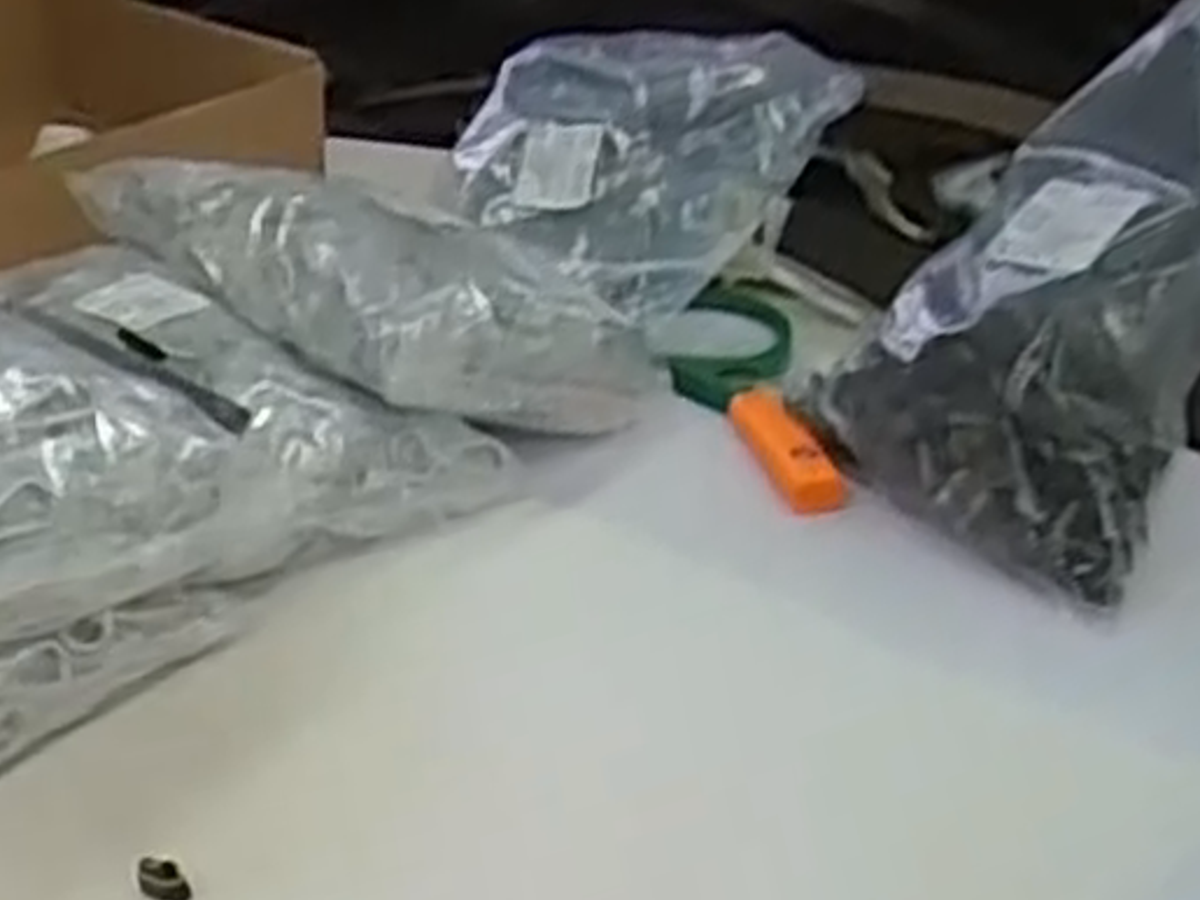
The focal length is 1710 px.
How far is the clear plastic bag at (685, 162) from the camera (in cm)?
89.1
